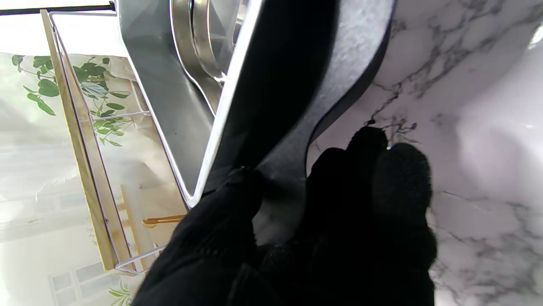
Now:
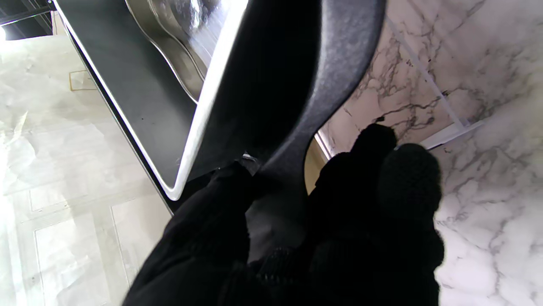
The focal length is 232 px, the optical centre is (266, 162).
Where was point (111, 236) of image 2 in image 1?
out of view
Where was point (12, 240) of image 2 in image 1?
out of view
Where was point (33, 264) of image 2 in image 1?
out of view
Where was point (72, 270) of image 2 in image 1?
out of view
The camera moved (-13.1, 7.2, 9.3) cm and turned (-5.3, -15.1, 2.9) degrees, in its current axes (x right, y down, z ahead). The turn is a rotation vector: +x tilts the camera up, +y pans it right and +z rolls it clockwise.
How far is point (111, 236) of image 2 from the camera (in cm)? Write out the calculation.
Same point in image 1: out of view, so can't triangulate
Estimated depth ≈ 56.7 cm
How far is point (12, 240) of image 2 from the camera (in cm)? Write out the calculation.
Same point in image 1: out of view, so can't triangulate
Estimated depth ≈ 52.1 cm
